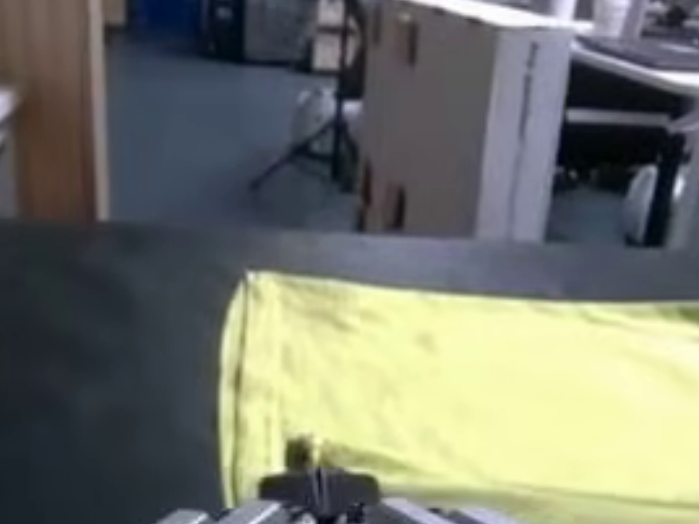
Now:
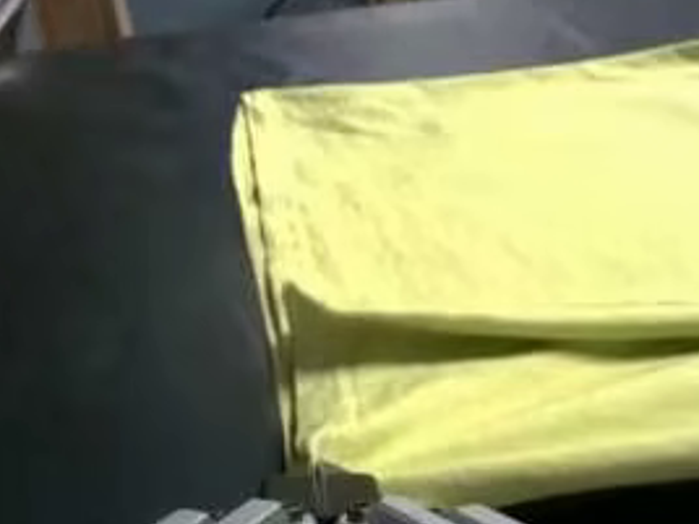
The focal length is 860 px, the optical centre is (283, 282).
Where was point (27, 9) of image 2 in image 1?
[4, 151]
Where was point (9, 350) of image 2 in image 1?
out of view
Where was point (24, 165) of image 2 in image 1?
out of view
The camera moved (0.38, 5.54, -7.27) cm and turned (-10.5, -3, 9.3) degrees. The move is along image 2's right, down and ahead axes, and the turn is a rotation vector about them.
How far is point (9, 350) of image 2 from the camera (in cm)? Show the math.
Same point in image 1: out of view, so can't triangulate
Depth ≈ 34.4 cm
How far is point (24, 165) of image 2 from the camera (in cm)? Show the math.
Same point in image 1: out of view, so can't triangulate
Depth ≈ 49.4 cm
